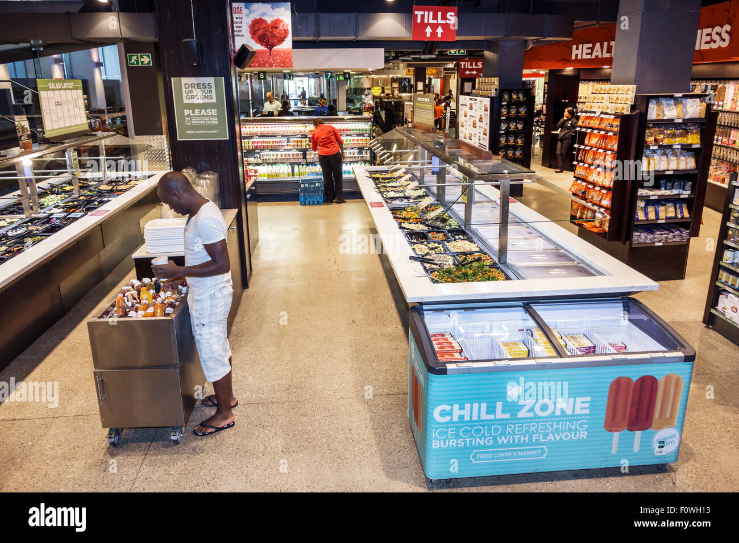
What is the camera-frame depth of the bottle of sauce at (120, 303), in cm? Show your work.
Edge pixels: (121, 293), (119, 317)
Real span parallel to the image plane ≈ 15.7 cm
Span in pixels = √((121 − 119)² + (317 − 293)²) = 24 px
Focal length ≈ 540 px
Distance = focal length × real span ÷ span in pixels = 540 × 15.7 ÷ 24 = 353.2 cm
